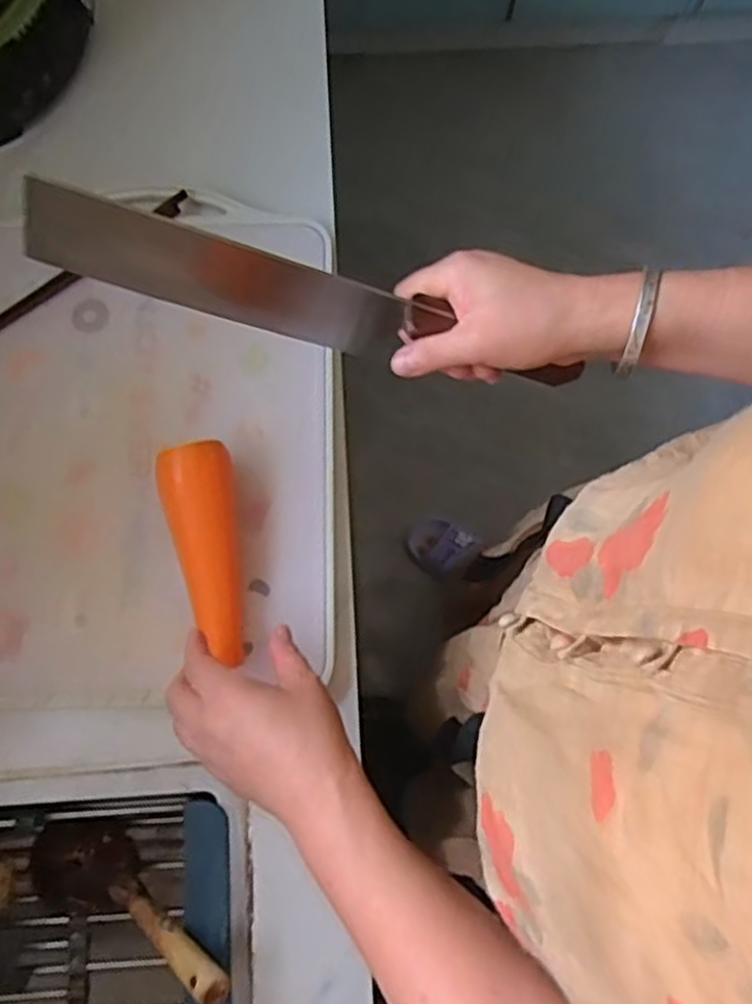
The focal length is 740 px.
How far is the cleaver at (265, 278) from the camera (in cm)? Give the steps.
Edges: (22, 198), (443, 330)
Real size ≈ 25.8 cm
Size in the image = sqrt((443 - 22)^2 + (330 - 198)^2) = 441 px
Depth = focal length * real size / size in the image = 740 * 25.8 / 441 = 43.3 cm
